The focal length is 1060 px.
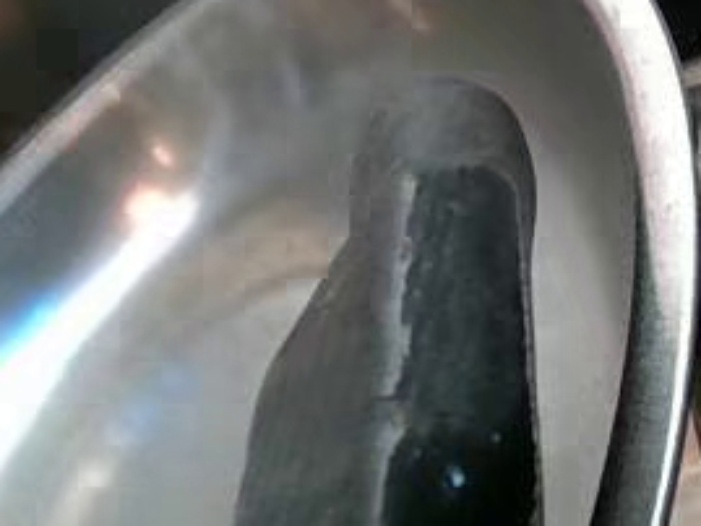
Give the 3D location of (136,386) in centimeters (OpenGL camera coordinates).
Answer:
(-4.0, -2.3, -21.6)

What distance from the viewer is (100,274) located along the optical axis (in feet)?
0.750

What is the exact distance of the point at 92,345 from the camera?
22.5 cm

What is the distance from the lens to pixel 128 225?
0.746 feet

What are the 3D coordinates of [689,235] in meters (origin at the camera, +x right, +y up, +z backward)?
(0.025, 0.002, -0.075)

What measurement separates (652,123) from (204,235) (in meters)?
0.143

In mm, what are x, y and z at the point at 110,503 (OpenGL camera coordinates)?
(-42, -43, -205)

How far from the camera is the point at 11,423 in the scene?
0.740 feet

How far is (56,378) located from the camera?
0.226m

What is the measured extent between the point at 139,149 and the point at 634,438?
0.169 meters

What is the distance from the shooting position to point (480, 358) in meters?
0.065

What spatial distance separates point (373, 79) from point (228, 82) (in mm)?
38

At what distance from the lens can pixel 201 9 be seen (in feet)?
0.668

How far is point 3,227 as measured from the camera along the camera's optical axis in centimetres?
22.9

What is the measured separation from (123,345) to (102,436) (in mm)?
18

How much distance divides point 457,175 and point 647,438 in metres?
0.024

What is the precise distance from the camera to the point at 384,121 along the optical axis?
0.093 meters
